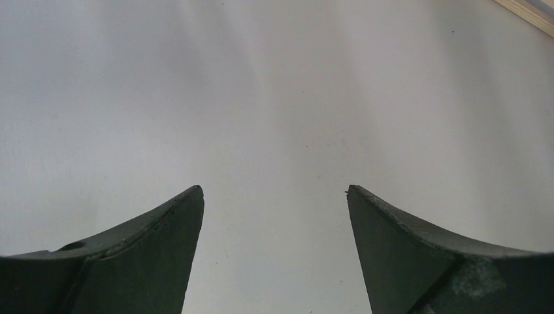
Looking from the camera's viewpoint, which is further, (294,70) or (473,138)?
(473,138)

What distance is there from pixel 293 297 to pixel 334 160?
0.417 ft

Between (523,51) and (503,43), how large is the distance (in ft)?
0.131

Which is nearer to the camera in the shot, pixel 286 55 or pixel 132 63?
pixel 132 63

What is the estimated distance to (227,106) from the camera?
0.247 metres

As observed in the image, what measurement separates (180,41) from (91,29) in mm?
68

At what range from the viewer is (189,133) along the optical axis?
232mm

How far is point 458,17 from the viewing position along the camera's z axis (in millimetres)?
366

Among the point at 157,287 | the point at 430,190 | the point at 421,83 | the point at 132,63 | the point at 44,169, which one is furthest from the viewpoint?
the point at 421,83

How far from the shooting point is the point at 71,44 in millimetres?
216

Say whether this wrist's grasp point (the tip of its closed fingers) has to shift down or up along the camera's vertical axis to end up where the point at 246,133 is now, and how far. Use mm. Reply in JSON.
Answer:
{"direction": "up", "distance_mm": 40}

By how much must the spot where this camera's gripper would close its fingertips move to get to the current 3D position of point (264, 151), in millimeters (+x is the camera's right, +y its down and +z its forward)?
(-10, -24, 101)

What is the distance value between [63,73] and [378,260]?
24.8cm

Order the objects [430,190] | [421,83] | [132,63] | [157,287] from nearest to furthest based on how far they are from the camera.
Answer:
[157,287]
[132,63]
[430,190]
[421,83]

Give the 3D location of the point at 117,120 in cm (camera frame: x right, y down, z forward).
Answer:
(-12.5, -2.9, 21.7)

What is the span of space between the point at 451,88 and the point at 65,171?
401 mm

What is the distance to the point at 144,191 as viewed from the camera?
0.214 m

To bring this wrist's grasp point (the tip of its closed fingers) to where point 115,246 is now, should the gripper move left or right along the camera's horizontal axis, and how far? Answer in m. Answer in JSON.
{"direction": "left", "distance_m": 0.040}

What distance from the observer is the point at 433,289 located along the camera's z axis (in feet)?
0.223

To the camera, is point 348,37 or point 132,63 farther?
point 348,37

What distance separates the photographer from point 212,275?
8.62 inches

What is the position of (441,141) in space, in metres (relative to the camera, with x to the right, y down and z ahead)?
(0.187, -0.019, 0.319)

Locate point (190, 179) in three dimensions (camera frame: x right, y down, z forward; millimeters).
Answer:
(-71, 17, 226)

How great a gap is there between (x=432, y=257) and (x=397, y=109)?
0.877 ft

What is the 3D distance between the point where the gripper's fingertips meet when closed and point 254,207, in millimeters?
94

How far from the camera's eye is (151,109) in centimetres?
22.6

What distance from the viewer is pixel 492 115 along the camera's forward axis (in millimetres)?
354
